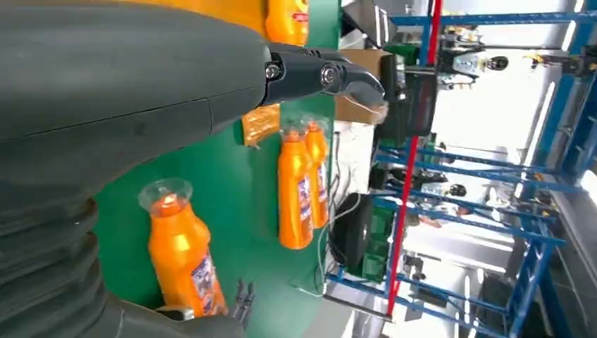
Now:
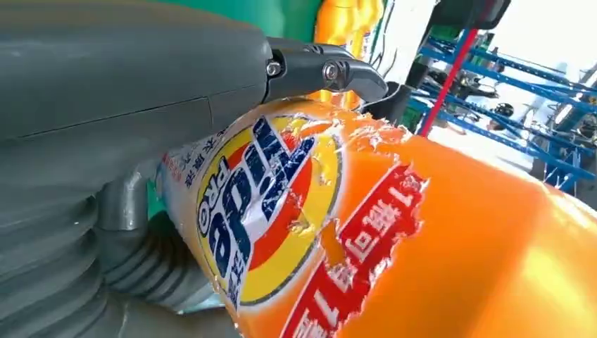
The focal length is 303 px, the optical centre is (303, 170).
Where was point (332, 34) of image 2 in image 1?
[292, 176]
